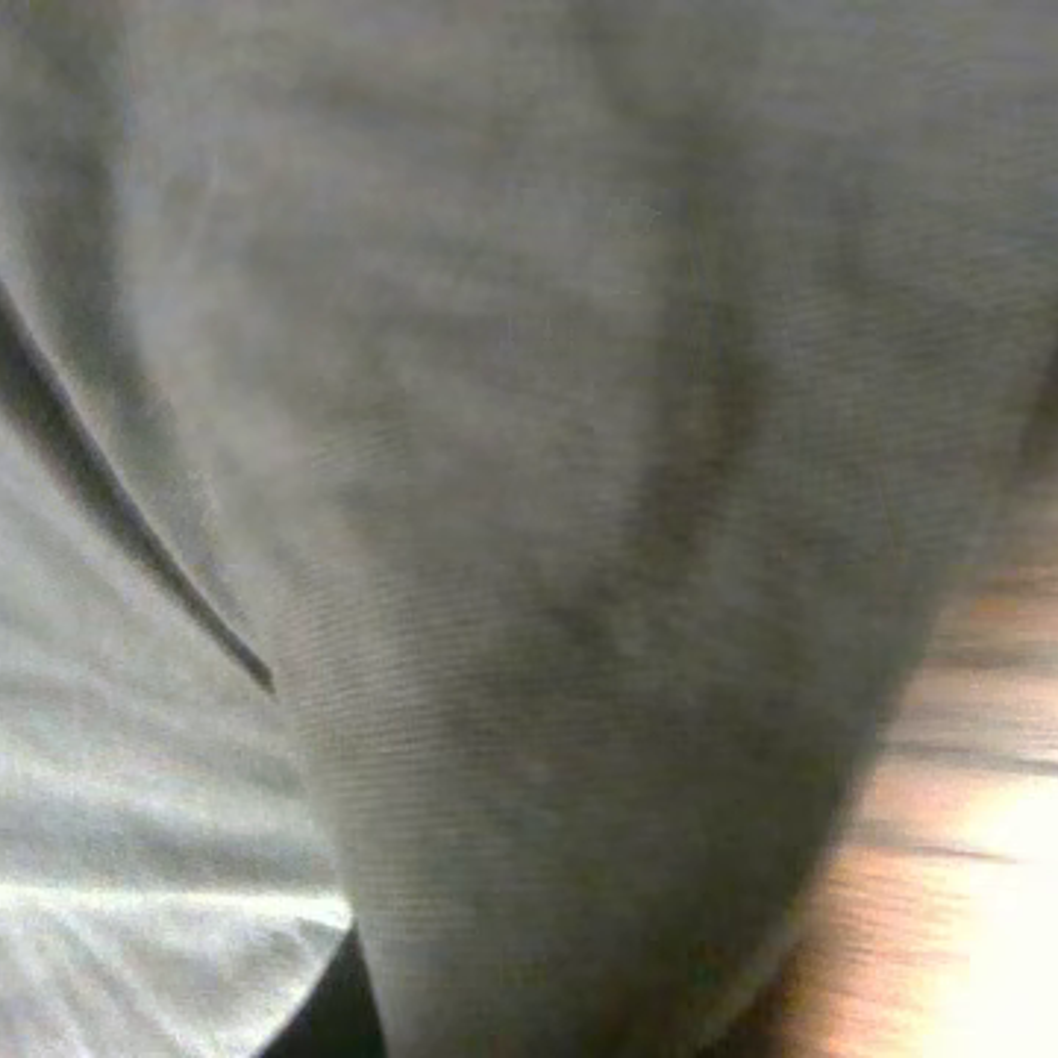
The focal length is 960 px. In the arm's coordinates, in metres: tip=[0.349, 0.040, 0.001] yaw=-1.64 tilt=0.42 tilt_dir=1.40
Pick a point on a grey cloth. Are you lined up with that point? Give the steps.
Grey cloth: pixel (307, 427)
Where the gripper would land: (531, 811)
Gap right in the picture ≈ -0.022 m
Gap up in the picture ≈ 0.042 m
Picture right, in the arm's axes = (cos(yaw), sin(yaw)) = (cos(-1.64), sin(-1.64)) = (-0.069, -0.998)
Picture up, in the arm's axes = (-sin(yaw), cos(yaw)) = (0.998, -0.069)
Move = gap right × picture right + gap up × picture up = -0.022 × (-0.069, -0.998) + 0.042 × (0.998, -0.069) = (0.043, 0.019) m
Goal = tip + move = (0.349, 0.040) + (0.043, 0.019) = (0.392, 0.059) m
Length of the move = √(0.043² + 0.019²) = 0.047 m
Lined up (within 0.02 m)? 0.047 ≥ 0.02, so no
